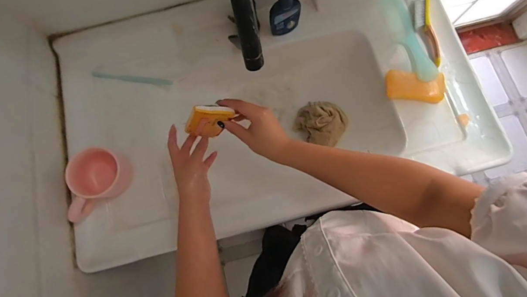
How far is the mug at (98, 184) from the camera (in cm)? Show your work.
Endpoints: (85, 148), (85, 218)
True span ≈ 12.3 cm
Span in pixels = 218 - 148 = 70 px
Focal length ≈ 300 px
Depth = focal length · true span / span in pixels = 300 · 12.3 / 70 = 52.7 cm
